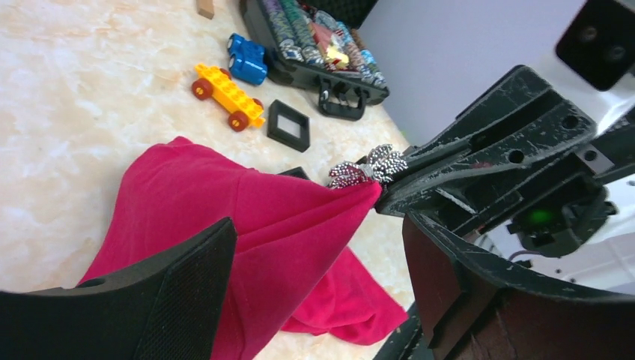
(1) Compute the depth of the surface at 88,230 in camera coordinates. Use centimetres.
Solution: 28.6
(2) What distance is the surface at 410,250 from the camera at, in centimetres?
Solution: 13.7
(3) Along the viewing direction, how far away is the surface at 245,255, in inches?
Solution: 5.7
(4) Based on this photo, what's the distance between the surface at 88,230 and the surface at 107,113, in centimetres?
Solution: 13.9
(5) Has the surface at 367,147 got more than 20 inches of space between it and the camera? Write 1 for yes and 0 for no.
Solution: 1
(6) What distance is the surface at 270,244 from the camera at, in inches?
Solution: 5.7
